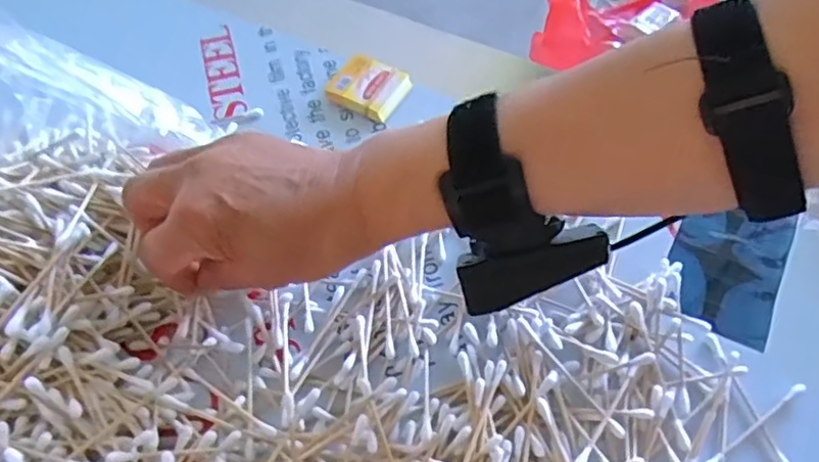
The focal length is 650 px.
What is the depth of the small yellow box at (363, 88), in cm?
44.3
